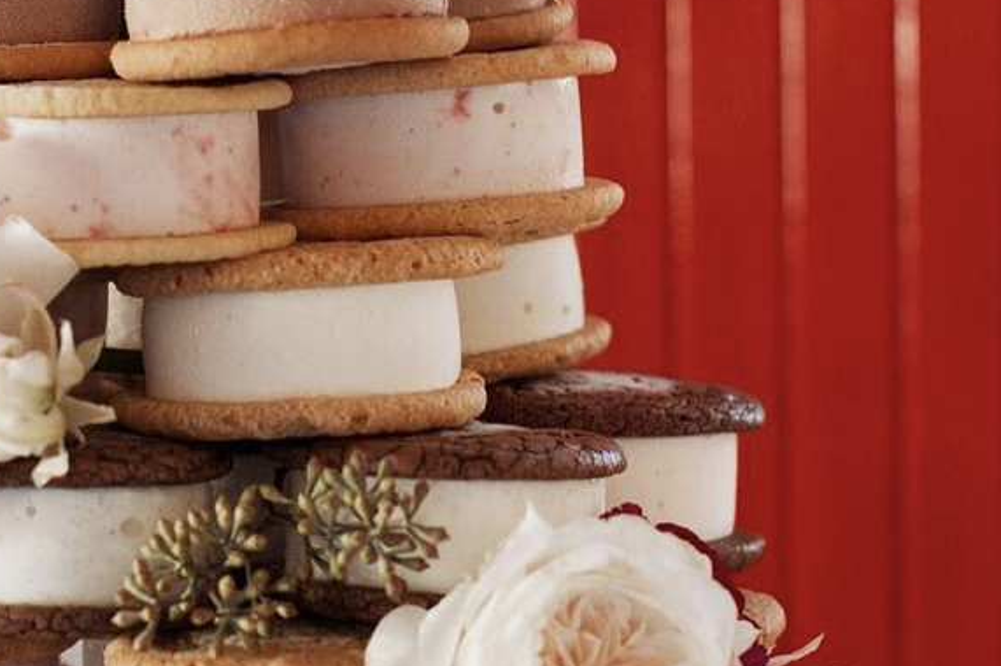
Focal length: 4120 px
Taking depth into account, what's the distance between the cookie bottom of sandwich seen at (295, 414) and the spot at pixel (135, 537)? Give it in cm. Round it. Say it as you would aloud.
Four centimetres
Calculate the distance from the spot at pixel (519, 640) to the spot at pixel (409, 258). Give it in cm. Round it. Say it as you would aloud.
Ten centimetres
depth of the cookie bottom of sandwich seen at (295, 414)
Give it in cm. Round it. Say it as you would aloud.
Ninety centimetres
